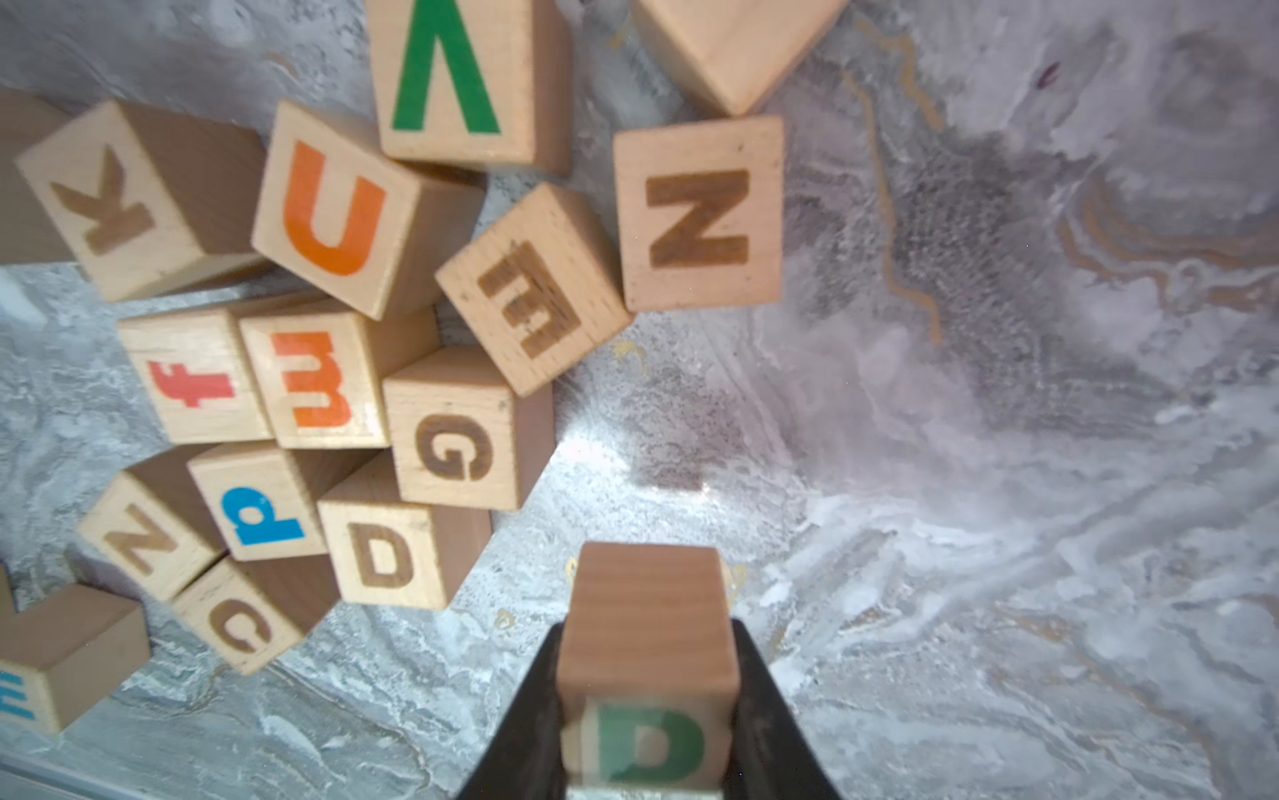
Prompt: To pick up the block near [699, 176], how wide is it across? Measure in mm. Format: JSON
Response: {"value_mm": 30}

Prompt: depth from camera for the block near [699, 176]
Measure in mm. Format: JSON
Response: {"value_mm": 81}

